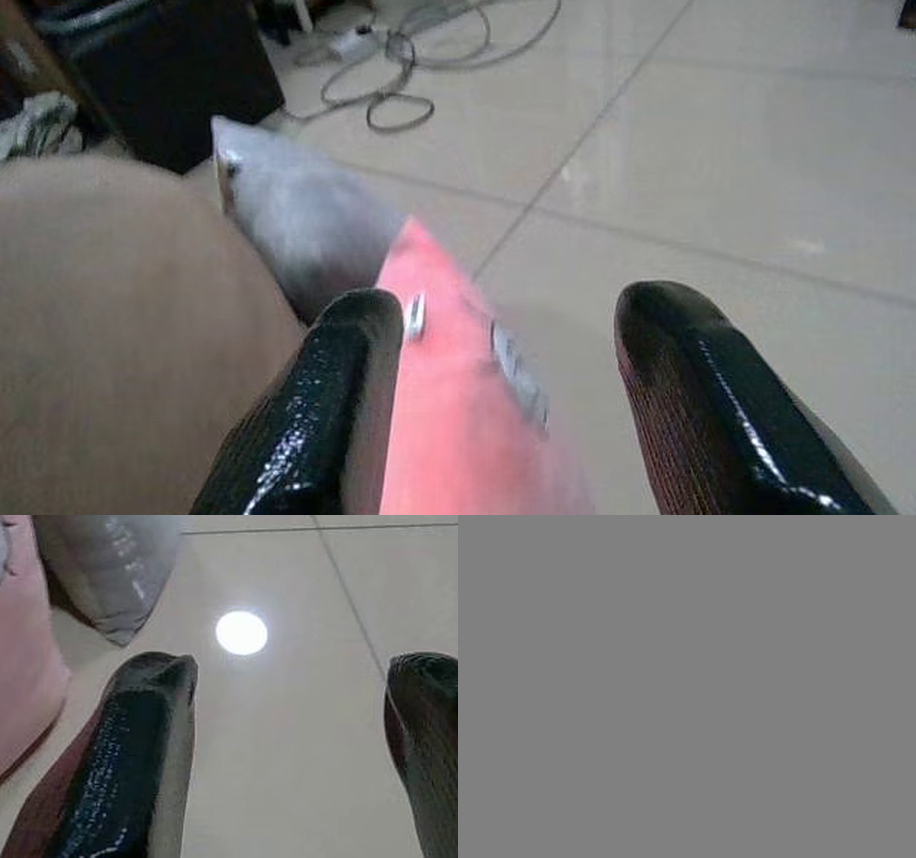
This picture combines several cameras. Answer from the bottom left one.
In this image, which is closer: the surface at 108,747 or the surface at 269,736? the surface at 108,747
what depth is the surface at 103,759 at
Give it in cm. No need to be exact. around 7 cm
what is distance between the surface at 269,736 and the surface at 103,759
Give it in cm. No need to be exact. around 64 cm
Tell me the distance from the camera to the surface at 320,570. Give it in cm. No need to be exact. around 85 cm
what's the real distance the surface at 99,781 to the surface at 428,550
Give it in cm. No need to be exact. around 94 cm
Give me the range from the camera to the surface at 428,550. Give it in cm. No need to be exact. around 91 cm
